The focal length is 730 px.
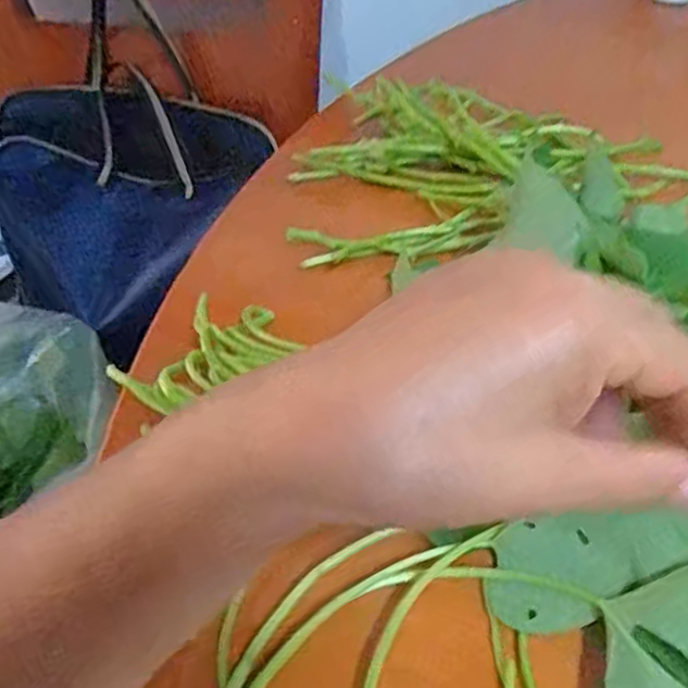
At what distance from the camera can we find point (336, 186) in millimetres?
503

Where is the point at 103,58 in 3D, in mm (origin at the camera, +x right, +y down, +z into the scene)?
(-243, -291, 775)

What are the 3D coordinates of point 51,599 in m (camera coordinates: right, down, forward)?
(-0.079, 0.069, 0.201)

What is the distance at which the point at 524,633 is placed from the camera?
26.1cm

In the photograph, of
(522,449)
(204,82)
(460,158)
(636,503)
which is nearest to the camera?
(522,449)

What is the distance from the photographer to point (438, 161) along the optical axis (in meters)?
0.490

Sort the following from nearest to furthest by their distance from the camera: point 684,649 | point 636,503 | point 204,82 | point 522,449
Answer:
point 522,449
point 636,503
point 684,649
point 204,82

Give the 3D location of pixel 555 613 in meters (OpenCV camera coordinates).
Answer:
(0.079, 0.100, 0.262)

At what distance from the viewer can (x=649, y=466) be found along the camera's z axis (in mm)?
199

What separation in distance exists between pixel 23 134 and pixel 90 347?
0.978 feet

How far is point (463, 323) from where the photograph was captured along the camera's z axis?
187 millimetres

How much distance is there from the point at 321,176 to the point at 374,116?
0.077m

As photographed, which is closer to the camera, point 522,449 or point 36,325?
point 522,449

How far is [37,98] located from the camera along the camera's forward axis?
823 millimetres

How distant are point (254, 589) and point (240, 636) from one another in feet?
0.057

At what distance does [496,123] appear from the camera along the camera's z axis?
1.651ft

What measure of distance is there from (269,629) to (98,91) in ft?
2.300

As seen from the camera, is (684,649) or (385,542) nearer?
(684,649)

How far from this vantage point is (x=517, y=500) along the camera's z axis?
188 millimetres

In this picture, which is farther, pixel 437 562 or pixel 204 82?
pixel 204 82

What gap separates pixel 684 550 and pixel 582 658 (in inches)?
2.11

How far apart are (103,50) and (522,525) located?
0.679m

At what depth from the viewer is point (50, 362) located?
0.723 metres
